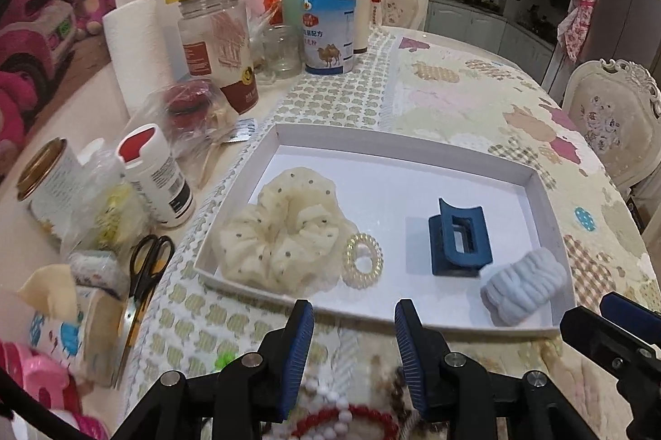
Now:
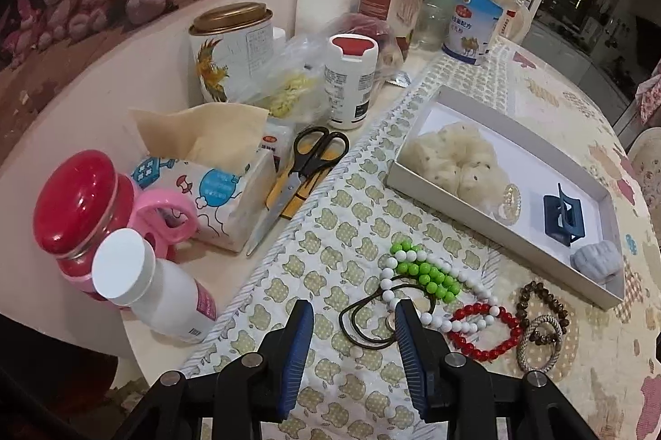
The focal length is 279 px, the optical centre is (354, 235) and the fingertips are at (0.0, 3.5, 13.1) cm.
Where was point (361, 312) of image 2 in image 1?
[202, 433]
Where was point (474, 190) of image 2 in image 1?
[291, 271]
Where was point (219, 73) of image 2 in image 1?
[47, 225]
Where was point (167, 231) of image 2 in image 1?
[54, 382]
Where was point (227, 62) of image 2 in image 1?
[46, 215]
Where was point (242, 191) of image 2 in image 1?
[82, 341]
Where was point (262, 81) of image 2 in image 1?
[79, 217]
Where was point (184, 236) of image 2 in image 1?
[67, 382]
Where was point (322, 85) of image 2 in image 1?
[133, 193]
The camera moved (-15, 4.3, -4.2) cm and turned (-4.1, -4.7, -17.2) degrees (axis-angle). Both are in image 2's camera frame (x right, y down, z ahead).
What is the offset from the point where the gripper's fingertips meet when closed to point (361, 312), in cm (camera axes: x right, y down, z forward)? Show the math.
In image 1: (202, 433)
Lens distortion: too large to triangulate
Depth by eye ~ 21.4 cm
Right of the camera = (x - centre x) * depth / focal length = (361 - 354) * 21.4 / 279 = 0.5 cm
Down from the camera = (y - centre y) * depth / focal length = (312 - 235) * 21.4 / 279 = 5.9 cm
Offset = (right, down, depth) - fingertips = (0.5, 5.9, 21.4) - (0.0, 3.5, 13.1) = (0.5, 2.4, 8.3) cm
Would closing now pinch that exact spot? no
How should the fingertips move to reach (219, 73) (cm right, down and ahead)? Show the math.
In image 1: (47, 225)
Lens distortion: too large to triangulate
Depth by eye ~ 20.7 cm
Right of the camera ~ -12.7 cm
Down from the camera ~ -15.3 cm
Offset = (right, down, depth) - fingertips = (-12.7, -15.3, 20.7) - (0.0, 3.5, 13.1) = (-12.7, -18.8, 7.6) cm
Would closing now pinch that exact spot? no
